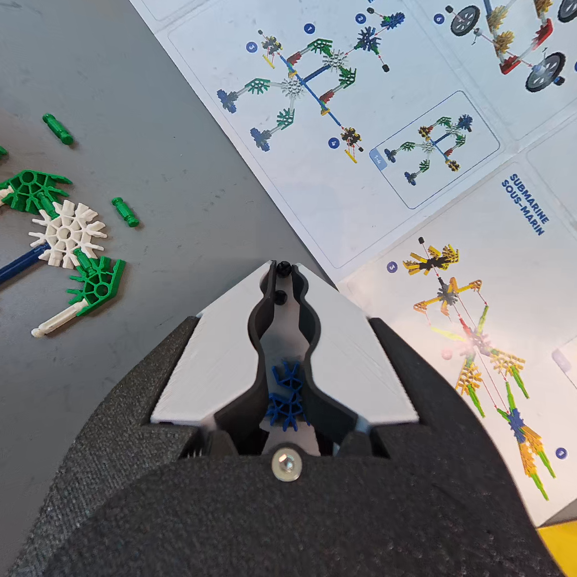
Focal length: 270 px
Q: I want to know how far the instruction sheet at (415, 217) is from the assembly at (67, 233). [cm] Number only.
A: 20.5
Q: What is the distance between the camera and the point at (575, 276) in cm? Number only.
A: 16.5
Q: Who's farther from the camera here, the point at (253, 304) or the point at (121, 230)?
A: point at (121, 230)
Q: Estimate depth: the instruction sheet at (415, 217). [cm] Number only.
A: 16.5
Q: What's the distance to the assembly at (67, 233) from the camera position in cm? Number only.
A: 15.2
